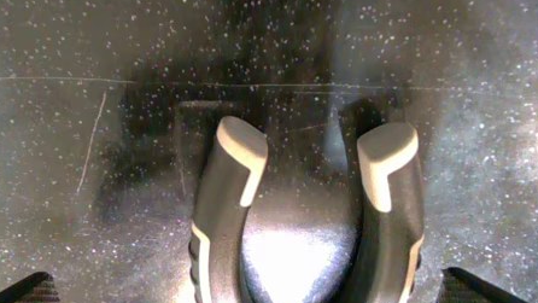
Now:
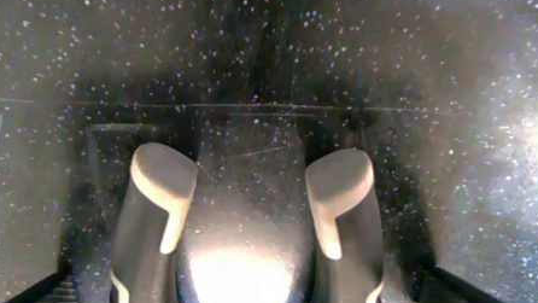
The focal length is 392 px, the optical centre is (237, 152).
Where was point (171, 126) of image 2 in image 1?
[245, 103]
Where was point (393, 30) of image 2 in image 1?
[434, 22]
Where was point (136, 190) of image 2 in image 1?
[223, 151]
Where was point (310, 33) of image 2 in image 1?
[365, 24]
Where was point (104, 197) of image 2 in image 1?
[184, 165]
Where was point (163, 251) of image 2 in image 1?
[242, 205]
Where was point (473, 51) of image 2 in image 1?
[501, 39]
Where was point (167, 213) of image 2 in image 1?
[248, 170]
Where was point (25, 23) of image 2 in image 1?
[133, 17]
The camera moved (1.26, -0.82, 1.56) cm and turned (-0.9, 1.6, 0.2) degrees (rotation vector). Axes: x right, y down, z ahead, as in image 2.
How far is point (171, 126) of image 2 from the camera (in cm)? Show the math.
In image 1: (245, 103)
Lens distortion: small
Corrected for the turn = (245, 103) rotated by (0.9, -1.6, -0.2) degrees = (234, 97)
Disparity in x = 234 - 171 = 63 px
Pixels from centre = 234 - 237 = -3 px
Depth = (focal length × move right - pixels from centre × move ahead) / disparity = (392 × 1.26 - (-3) × 1.56) / 63 = (493.92 - (-4.68)) / 63 = 498.6 / 63 = 7.9 cm
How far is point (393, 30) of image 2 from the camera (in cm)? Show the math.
In image 1: (434, 22)
Lens distortion: small
Corrected for the turn = (434, 22) rotated by (0.9, -1.6, -0.2) degrees = (421, 16)
Disparity in x = 421 - 393 = 28 px
Pixels from centre = 421 - 237 = 184 px
Depth = (focal length × move right - pixels from centre × move ahead) / disparity = (392 × 1.26 - 184 × 1.56) / 28 = (493.92 - 287.04) / 28 = 206.88 / 28 = 7.4 cm
